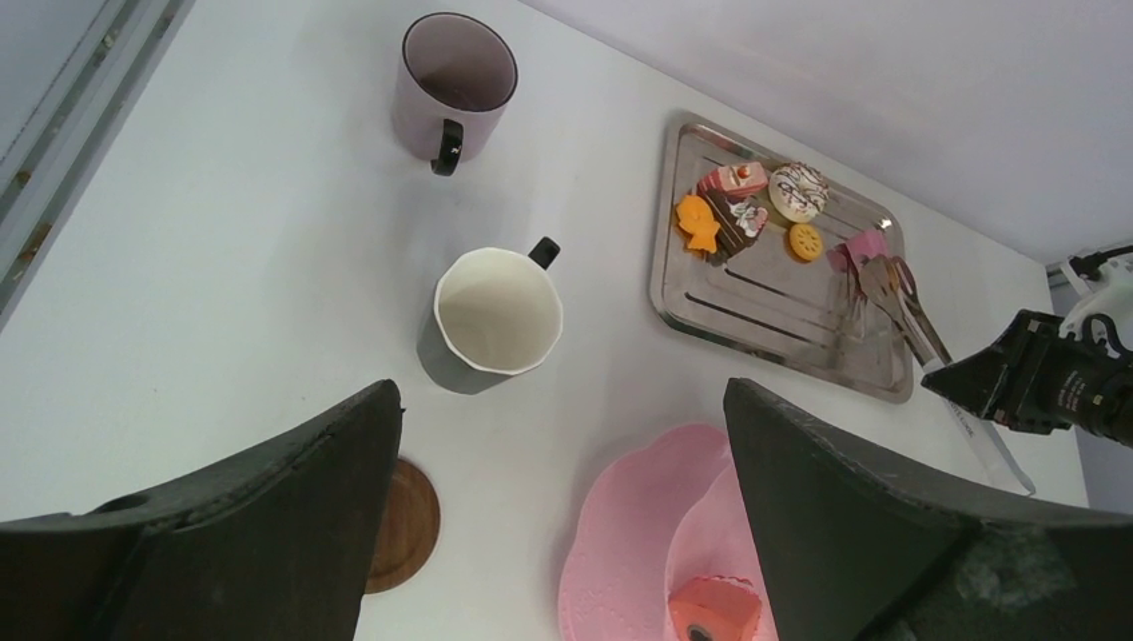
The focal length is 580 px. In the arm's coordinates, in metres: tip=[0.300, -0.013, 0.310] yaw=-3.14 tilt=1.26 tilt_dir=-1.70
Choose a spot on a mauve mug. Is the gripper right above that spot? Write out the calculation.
Mauve mug: at (458, 72)
Spot straight below the gripper: (399, 483)
Offset right in the picture ≈ 0.009 m
Offset up in the picture ≈ 0.333 m
Picture right, in the arm's axes = (cos(yaw), sin(yaw)) = (cos(-3.14), sin(-3.14)) = (-1.000, -0.002)
Picture up, in the arm's axes = (-sin(yaw), cos(yaw)) = (0.002, -1.000)
Move = offset right × picture right + offset up × picture up = 0.009 × (-1.000, -0.002) + 0.333 × (0.002, -1.000) = (-0.008, -0.333) m
New position = tip + move = (0.300, -0.013) + (-0.008, -0.333) = (0.292, -0.346) m
Length of the move = √((-0.008)² + (-0.333)²) = 0.333 m
Lined up (within 0.02 m)? 0.333 ≥ 0.02, so no
